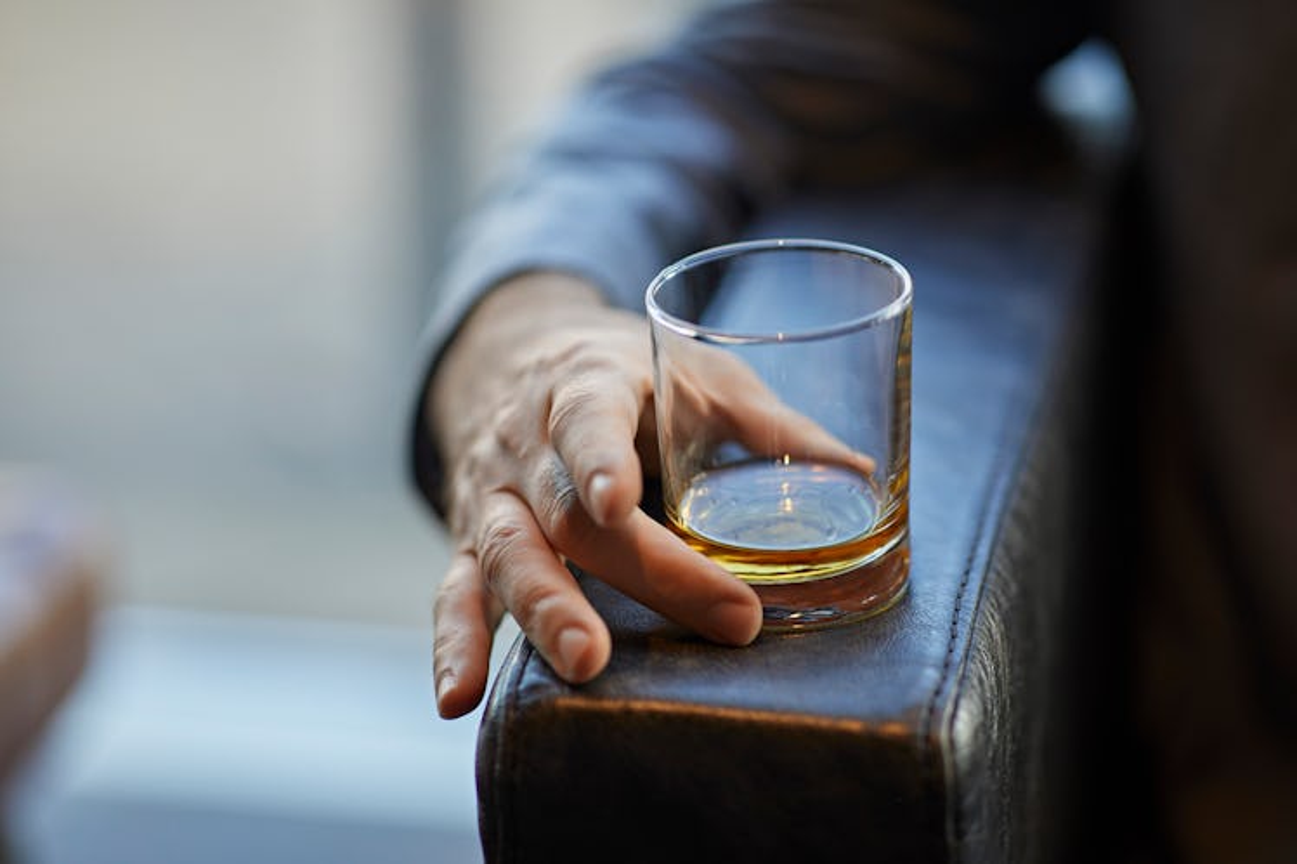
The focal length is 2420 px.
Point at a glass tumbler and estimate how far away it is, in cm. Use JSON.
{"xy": [789, 420], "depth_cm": 73.1}
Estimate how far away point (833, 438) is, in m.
0.73
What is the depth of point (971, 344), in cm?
89.1
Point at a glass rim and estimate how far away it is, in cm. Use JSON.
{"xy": [775, 335], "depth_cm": 70.0}
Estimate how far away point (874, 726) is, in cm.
65.6
